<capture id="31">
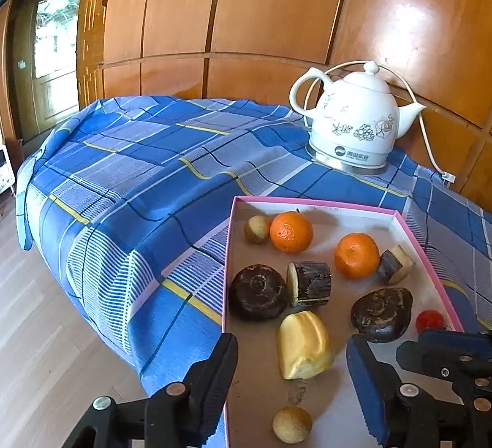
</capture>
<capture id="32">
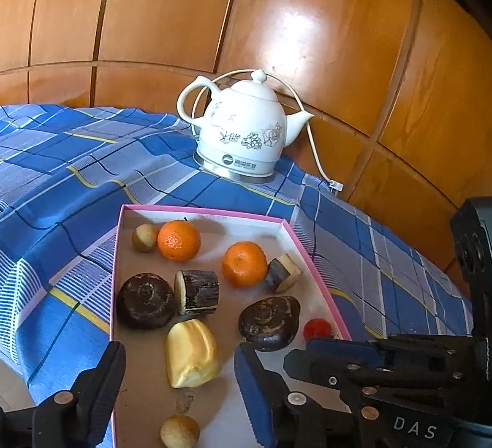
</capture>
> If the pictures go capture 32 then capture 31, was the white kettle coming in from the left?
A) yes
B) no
A
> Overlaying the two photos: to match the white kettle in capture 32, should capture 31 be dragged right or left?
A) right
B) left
B
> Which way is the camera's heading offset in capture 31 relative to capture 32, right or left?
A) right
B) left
B
